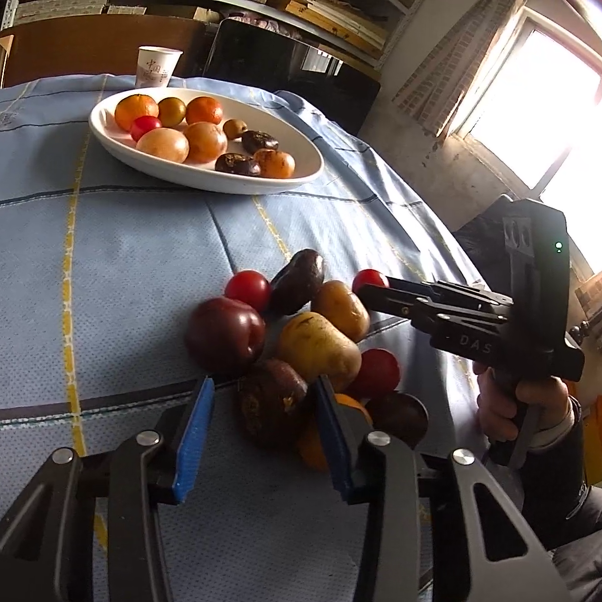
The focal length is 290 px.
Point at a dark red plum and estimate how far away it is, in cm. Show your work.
Location: (225, 334)
Edges: (187, 325), (262, 350)
Size in pixels = sqrt((262 - 187)**2 + (350 - 325)**2) = 79 px
Actual size ~ 3.6 cm
Distance from the camera = focal length * actual size / size in pixels = 290 * 3.6 / 79 = 13.2 cm
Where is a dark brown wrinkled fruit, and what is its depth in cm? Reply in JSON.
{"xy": [271, 400], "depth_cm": 11.8}
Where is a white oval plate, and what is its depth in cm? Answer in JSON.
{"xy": [304, 164], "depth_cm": 29.7}
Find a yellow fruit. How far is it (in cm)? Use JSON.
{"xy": [318, 348], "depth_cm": 13.6}
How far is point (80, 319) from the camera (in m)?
0.134
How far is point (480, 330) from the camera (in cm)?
12.8
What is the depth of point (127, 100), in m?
0.214
